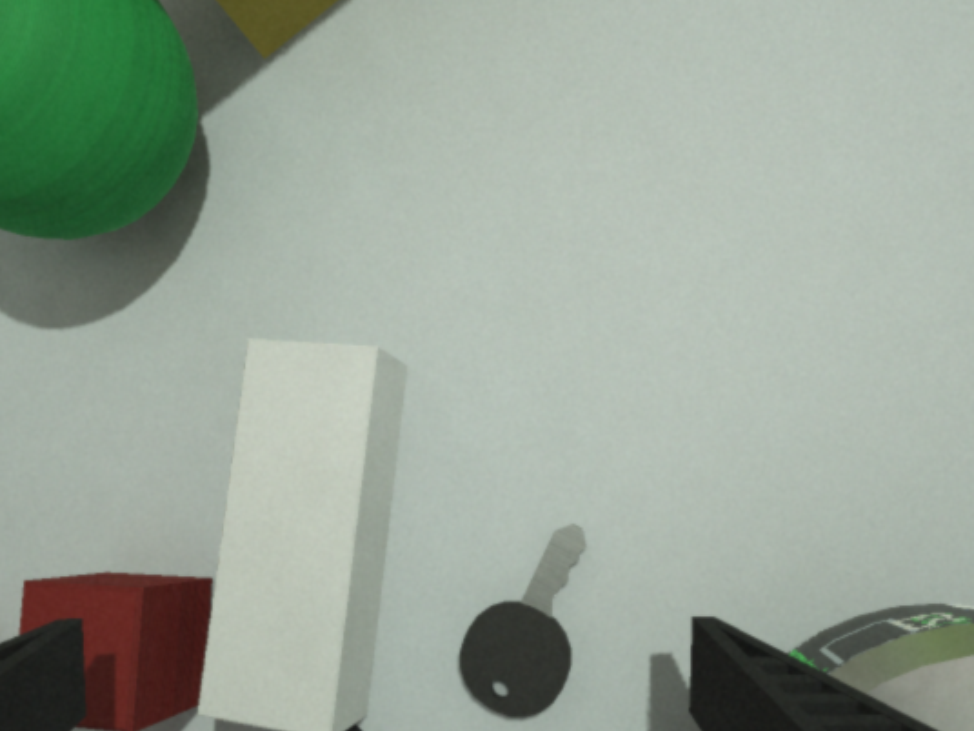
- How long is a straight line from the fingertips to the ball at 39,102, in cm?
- 12.1 cm away.
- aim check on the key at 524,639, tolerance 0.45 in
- No
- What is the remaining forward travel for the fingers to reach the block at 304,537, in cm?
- The block at 304,537 is 2.3 cm ahead.
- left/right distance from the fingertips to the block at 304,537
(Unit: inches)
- About 0.7 in left, I think.
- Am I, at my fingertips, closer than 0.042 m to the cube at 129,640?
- No
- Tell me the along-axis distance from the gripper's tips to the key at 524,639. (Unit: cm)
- About 2.6 cm along the axis.
